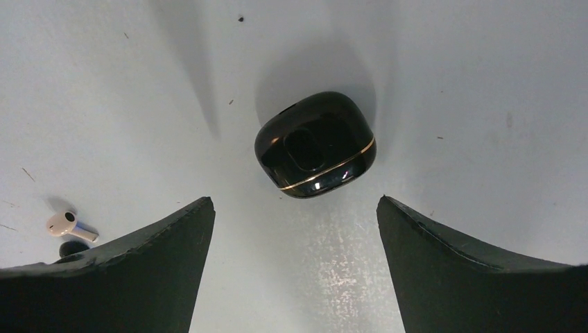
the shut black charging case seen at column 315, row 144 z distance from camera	133 millimetres.
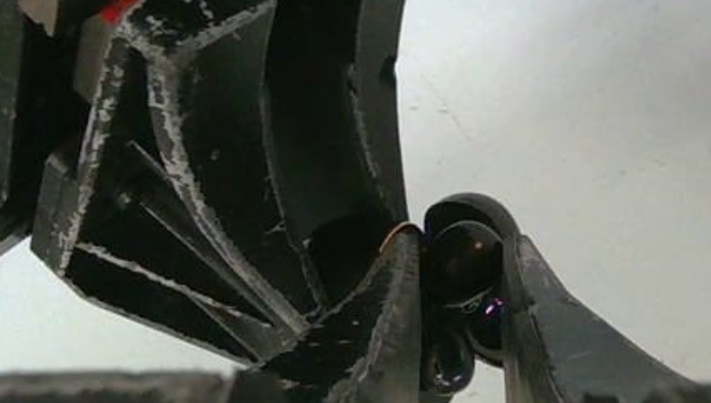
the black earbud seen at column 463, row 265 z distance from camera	142 millimetres.
